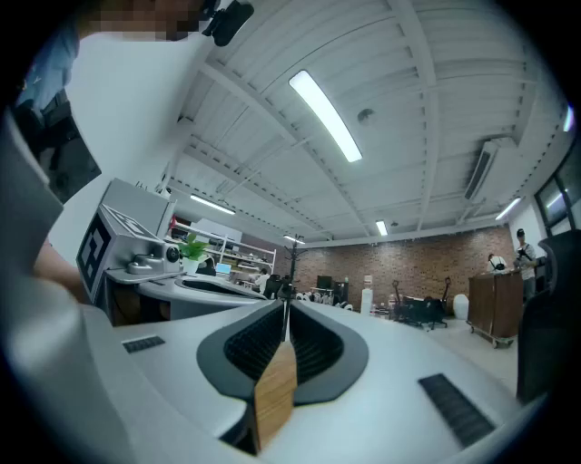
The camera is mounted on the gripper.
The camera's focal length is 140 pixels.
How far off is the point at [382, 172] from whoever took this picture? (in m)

Looks like 2.014 metres.

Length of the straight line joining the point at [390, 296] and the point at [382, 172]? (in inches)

~136.9 inches

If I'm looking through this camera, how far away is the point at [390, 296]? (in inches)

It's 128.6 inches away.

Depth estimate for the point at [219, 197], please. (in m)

Maybe 3.447 metres.

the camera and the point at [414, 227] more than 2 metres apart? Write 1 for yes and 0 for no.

1

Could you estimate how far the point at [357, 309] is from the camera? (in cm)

That's 383.7 centimetres.

